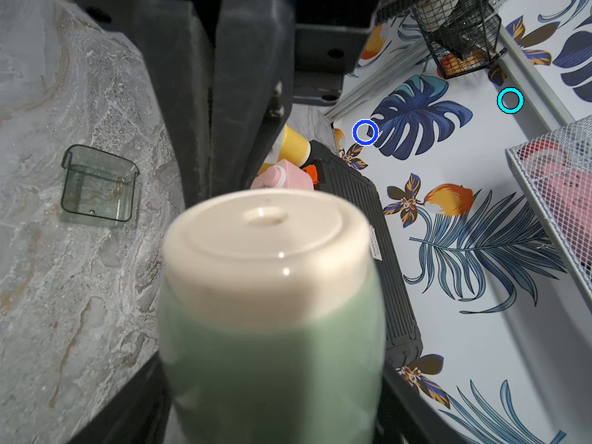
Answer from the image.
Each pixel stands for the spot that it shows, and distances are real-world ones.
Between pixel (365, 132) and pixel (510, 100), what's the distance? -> About 31.5 cm, straight-line.
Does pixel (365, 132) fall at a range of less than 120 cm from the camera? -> yep
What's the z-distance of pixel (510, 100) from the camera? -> I'd estimate 58.3 cm.
